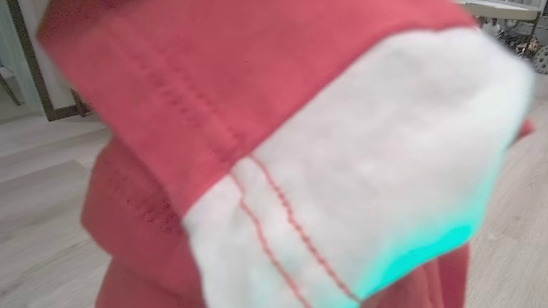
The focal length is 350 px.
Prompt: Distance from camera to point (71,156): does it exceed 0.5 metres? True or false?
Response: true

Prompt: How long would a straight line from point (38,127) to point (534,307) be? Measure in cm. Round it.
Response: 178 centimetres

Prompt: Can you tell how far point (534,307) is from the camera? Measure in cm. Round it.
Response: 70 centimetres

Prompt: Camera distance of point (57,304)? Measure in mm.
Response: 739 millimetres

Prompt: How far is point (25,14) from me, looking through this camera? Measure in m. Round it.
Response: 1.38 metres

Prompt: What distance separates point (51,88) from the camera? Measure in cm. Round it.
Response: 153 centimetres

